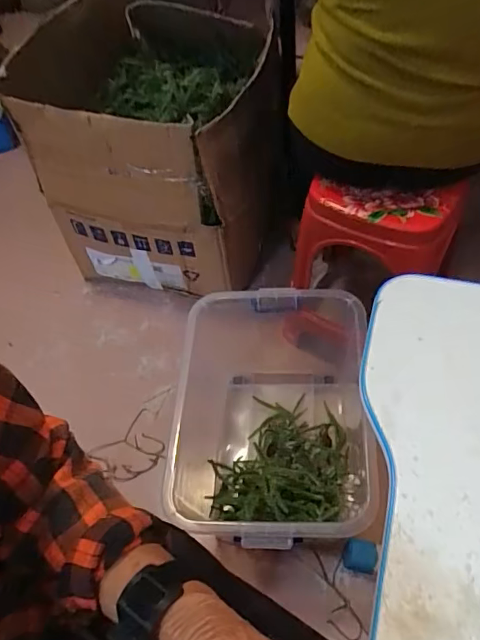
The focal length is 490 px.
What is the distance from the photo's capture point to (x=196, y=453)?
112.7cm

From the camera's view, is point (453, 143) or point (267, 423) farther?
point (267, 423)

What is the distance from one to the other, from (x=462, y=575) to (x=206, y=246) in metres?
0.928

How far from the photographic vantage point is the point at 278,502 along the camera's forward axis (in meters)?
0.843

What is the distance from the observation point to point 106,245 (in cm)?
124.5

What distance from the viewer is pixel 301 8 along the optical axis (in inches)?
62.63

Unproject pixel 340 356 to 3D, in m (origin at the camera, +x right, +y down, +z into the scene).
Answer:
(0.247, 0.091, 1.176)

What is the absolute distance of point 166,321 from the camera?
4.149 ft

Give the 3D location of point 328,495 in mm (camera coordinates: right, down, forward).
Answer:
(164, 326, 878)

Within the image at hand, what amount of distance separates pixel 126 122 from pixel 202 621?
88.8 cm

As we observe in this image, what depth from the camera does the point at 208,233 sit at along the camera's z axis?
1127mm

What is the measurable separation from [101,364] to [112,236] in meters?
0.318

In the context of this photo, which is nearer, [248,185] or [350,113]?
[350,113]

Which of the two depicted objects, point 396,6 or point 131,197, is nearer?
point 396,6

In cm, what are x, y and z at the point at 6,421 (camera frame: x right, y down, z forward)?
(-16.6, 7.3, 35.3)

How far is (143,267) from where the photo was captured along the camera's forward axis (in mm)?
1268

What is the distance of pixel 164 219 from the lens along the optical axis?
3.669 ft

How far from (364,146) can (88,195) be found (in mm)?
616

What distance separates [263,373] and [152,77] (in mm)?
859

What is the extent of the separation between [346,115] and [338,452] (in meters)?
0.629

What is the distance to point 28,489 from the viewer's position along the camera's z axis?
35.7cm

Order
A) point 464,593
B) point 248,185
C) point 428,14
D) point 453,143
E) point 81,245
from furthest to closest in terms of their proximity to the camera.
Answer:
point 81,245 > point 248,185 > point 453,143 > point 428,14 > point 464,593

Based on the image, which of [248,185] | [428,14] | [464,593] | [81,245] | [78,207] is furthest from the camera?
[81,245]
